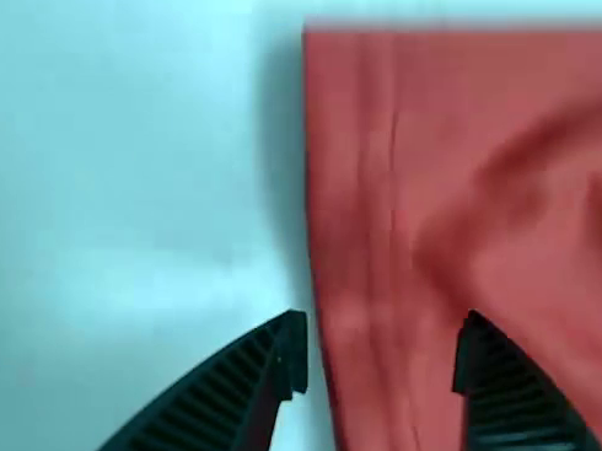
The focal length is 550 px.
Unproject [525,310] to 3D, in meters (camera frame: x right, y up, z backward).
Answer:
(0.060, -0.023, -0.146)

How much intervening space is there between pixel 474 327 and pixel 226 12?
0.293 ft

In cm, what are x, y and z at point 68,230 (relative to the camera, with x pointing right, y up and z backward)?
(-5.9, -0.1, -14.6)

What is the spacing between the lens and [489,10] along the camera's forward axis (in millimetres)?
128

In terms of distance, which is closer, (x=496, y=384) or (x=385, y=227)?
(x=496, y=384)

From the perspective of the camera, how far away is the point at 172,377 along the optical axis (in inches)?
6.28

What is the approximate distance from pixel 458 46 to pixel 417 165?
29 mm

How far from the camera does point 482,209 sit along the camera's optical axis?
0.457 ft

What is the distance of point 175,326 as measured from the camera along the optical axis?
0.154 m

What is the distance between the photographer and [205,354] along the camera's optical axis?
0.514 ft

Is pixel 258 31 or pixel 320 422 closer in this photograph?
pixel 258 31

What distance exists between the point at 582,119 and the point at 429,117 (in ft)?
0.125

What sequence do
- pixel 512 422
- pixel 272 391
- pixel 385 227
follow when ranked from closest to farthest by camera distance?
pixel 512 422
pixel 272 391
pixel 385 227

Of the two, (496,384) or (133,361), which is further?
(133,361)

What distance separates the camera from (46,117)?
0.450 feet

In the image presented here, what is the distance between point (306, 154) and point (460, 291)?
0.054 m

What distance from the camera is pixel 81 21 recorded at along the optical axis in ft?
0.429

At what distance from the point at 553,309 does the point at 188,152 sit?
0.105 m

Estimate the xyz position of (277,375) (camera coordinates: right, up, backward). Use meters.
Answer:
(-0.005, -0.032, -0.116)

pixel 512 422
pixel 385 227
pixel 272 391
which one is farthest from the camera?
pixel 385 227

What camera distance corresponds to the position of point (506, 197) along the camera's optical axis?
0.456ft

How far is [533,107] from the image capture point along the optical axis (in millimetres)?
134

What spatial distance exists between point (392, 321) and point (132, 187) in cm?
7.5
